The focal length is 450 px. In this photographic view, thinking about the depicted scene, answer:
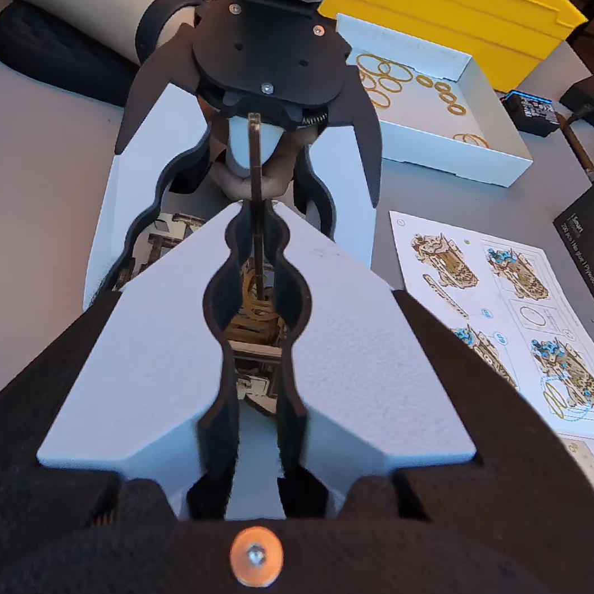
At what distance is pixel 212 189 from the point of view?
11.67 inches

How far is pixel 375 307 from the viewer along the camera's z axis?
0.09 meters

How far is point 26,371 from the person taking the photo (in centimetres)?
7.6

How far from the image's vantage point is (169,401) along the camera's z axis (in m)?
0.07

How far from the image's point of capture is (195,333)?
0.09 meters

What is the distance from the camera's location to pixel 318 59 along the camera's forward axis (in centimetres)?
20.0

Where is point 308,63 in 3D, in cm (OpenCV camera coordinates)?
(0.5, -10.9, 19.8)

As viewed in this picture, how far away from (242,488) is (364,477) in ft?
0.53

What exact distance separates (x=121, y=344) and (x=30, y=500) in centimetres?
2.8

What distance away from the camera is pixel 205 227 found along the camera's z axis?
11.3 cm

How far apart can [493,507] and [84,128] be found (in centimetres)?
31.5

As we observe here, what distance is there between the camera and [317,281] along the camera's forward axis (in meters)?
0.10

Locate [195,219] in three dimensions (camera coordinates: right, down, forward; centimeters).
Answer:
(-4.5, -3.5, 19.1)

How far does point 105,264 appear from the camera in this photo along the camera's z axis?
16.8 centimetres

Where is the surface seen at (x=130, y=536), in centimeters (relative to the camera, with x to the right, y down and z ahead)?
(-2.0, 2.7, 5.5)
